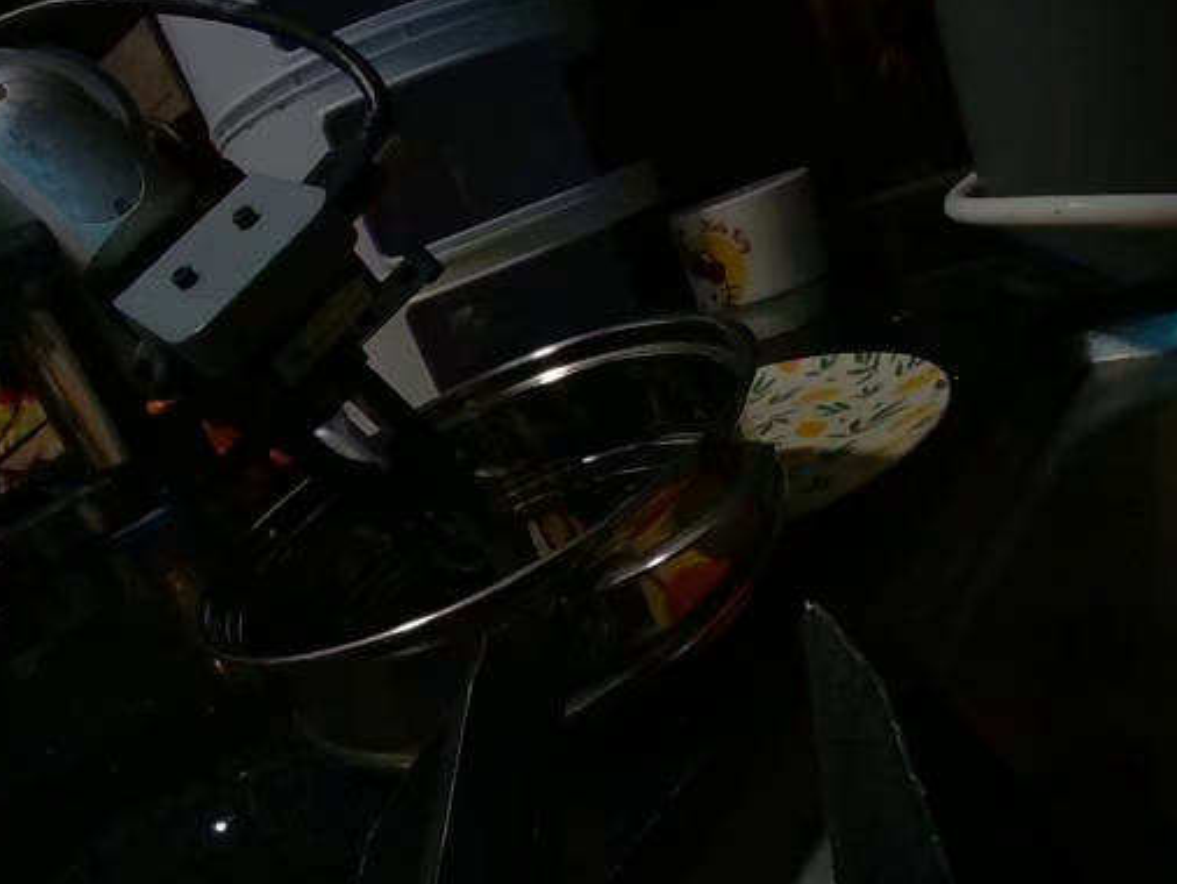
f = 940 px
Which way, up or down in the image, would the leaf-patterned plate near 840,412 have to slide to end up at the cup? -> Up
Is the cup more than 20 centimetres in width? -> No
For horizontal centring in the photo, must the leaf-patterned plate near 840,412 travel left or right? -> Left
